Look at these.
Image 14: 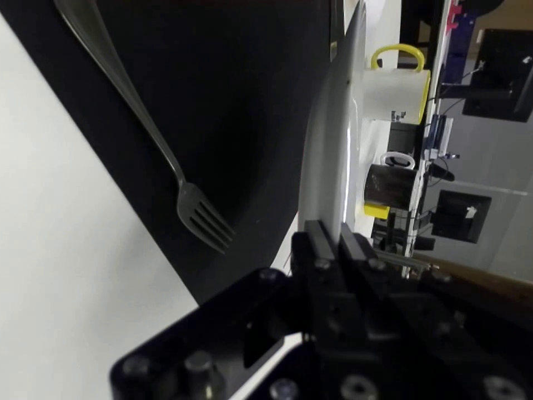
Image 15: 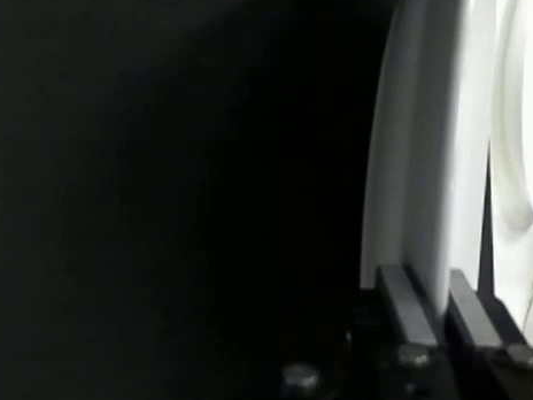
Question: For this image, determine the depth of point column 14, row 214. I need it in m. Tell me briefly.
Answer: 0.17m from the camera.

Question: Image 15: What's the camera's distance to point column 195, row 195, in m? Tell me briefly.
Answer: Point column 195, row 195 sits about 0.22m away.

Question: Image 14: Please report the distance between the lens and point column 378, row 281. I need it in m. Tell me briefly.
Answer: Point column 378, row 281 sits about 0.12m away.

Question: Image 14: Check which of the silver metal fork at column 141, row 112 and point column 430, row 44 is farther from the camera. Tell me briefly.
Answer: Farther: point column 430, row 44

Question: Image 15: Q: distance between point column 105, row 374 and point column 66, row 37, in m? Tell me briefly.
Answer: Somewhere around 0.08m.

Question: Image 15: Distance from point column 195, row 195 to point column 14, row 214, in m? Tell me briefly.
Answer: Close to 0.06m.

